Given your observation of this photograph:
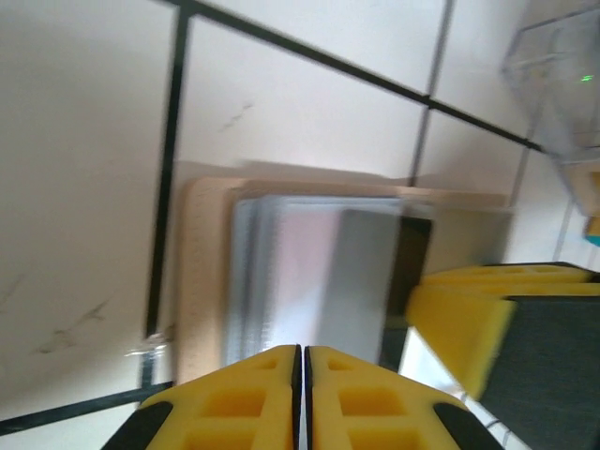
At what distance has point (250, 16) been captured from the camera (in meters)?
0.095

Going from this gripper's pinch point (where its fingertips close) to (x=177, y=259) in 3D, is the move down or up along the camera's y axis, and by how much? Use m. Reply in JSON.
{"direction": "up", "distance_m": 0.026}

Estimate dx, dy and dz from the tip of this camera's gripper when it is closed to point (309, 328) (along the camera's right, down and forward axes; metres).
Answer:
(0.002, -0.001, 0.027)

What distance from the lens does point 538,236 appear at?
250 millimetres

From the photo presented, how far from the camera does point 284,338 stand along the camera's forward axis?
4.56 inches

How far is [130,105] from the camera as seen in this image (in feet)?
0.272

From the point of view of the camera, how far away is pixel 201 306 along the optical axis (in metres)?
0.104

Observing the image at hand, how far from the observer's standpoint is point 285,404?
0.063 metres

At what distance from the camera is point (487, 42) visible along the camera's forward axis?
162mm

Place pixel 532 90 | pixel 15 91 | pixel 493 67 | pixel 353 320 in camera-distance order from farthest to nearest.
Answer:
pixel 532 90 > pixel 493 67 > pixel 353 320 > pixel 15 91

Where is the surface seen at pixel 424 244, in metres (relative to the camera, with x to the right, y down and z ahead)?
(0.052, 0.007, 0.154)

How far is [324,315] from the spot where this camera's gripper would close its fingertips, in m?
0.031

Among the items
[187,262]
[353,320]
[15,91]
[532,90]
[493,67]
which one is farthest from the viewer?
[532,90]

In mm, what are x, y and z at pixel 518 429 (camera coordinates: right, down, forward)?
(68, 63, 114)

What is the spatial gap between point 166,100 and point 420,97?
9.8 centimetres

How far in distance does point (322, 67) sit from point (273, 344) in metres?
0.086

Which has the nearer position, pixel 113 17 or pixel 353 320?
pixel 113 17

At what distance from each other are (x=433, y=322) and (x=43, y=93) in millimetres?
134

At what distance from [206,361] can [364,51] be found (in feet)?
0.358

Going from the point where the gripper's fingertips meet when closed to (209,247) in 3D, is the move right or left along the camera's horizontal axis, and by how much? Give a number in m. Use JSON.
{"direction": "left", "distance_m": 0.026}

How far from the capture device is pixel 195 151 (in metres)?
0.094

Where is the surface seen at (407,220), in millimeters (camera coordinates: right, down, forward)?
(42, -2, 143)

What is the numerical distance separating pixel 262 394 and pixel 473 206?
5.97 inches

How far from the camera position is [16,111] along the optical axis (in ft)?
0.233

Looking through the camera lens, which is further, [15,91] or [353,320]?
[353,320]

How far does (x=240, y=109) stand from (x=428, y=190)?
0.093m
